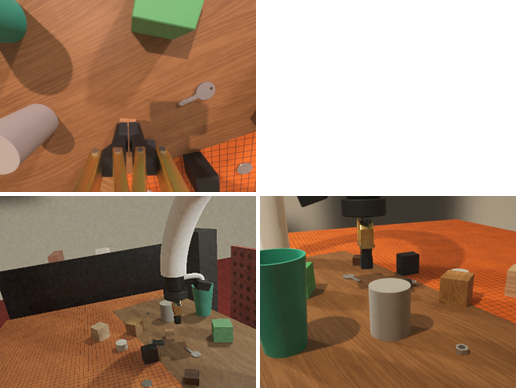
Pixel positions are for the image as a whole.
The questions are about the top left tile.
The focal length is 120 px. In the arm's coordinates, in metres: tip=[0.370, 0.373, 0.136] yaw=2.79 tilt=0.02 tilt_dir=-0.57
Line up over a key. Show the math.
Key: at (200, 93)
Where the gripper would land: (128, 110)
Offset right in the picture ~ 0.095 m
Offset up in the picture ~ 0.024 m
Picture right, in the arm's axes = (cos(yaw), sin(yaw)) = (cos(2.79), sin(2.79)) = (-0.939, 0.344)
Picture up, in the arm's axes = (-sin(yaw), cos(yaw)) = (-0.344, -0.939)
Move = offset right * picture right + offset up * picture up = 0.095 * (-0.939, 0.344) + 0.024 * (-0.344, -0.939) = (-0.097, 0.010) m
New position = tip + move = (0.370, 0.373) + (-0.097, 0.010) = (0.273, 0.383) m
Length of the move = sqrt((-0.097)**2 + 0.010**2) = 0.098 m
Lined up before the move (within 0.02 m)? 0.098 >= 0.02, so no
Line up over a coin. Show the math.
Coin: at (244, 168)
Where the gripper would land: (128, 110)
Offset right in the picture ~ 0.187 m
Offset up in the picture ~ -0.107 m
Picture right, in the arm's axes = (cos(yaw), sin(yaw)) = (cos(2.79), sin(2.79)) = (-0.939, 0.344)
Picture up, in the arm's axes = (-sin(yaw), cos(yaw)) = (-0.344, -0.939)
Move = offset right * picture right + offset up * picture up = 0.187 * (-0.939, 0.344) + (-0.107) * (-0.344, -0.939) = (-0.139, 0.165) m
New position = tip + move = (0.370, 0.373) + (-0.139, 0.165) = (0.231, 0.538) m
Length of the move = sqrt((-0.139)**2 + 0.165**2) = 0.216 m
Lined up before the move (within 0.02 m)? 0.216 >= 0.02, so no
